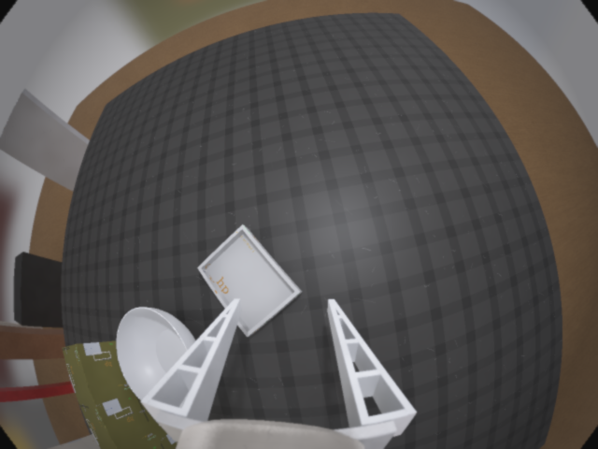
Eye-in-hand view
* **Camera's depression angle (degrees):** 71
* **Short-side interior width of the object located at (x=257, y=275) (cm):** 6.5
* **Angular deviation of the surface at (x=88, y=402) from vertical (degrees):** 89
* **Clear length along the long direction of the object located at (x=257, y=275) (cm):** 8.7
